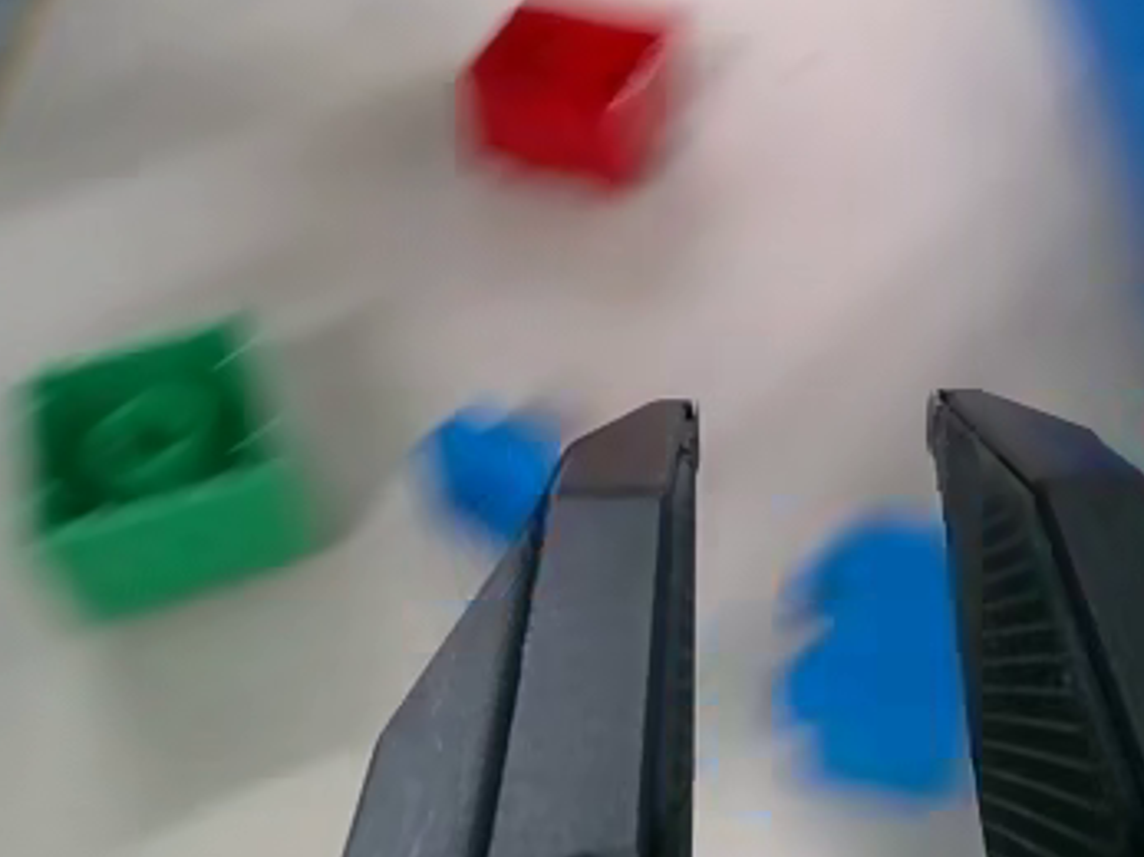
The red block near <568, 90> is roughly 3.5 cm across.
